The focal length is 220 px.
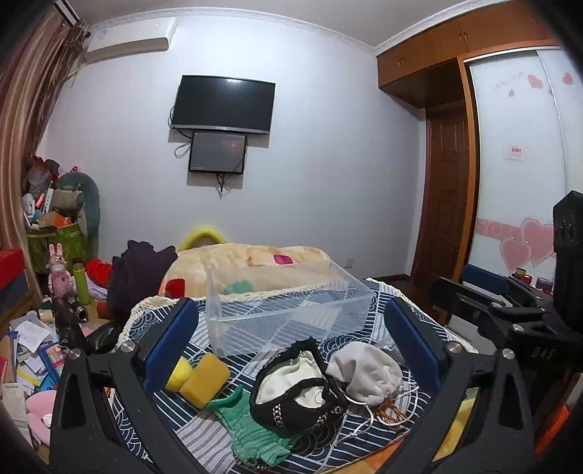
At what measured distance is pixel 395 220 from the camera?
2.216m

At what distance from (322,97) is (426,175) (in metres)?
1.424

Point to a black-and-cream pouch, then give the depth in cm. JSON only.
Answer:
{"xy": [294, 391], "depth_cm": 17.6}

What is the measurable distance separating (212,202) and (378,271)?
70.67 inches

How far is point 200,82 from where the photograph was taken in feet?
4.151

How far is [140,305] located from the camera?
375 millimetres

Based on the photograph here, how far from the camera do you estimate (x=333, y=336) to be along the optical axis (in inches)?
13.13

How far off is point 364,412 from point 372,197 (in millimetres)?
2062

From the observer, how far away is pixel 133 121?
1210 mm

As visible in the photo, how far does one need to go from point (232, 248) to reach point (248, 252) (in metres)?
0.072

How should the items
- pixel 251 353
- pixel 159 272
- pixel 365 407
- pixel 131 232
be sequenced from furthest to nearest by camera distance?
pixel 131 232 → pixel 159 272 → pixel 251 353 → pixel 365 407

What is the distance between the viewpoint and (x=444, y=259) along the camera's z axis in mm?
1903

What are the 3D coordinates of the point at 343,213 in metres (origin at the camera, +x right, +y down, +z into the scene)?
(0.457, -0.203, 1.966)

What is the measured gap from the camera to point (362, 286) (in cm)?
36.6

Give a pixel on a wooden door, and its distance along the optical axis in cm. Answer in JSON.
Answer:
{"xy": [447, 196], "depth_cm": 186.3}

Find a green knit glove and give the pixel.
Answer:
(255,433)

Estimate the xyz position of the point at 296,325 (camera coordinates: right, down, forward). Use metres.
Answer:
(0.006, 0.125, 0.298)

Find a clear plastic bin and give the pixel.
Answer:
[288, 313]

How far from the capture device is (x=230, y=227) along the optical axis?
65.44 inches

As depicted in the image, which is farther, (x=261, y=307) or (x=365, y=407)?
(x=261, y=307)

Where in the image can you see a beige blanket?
(252,262)

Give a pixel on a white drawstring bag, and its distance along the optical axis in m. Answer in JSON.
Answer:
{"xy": [368, 372], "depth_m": 0.203}

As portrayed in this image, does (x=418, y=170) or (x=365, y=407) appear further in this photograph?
(x=418, y=170)
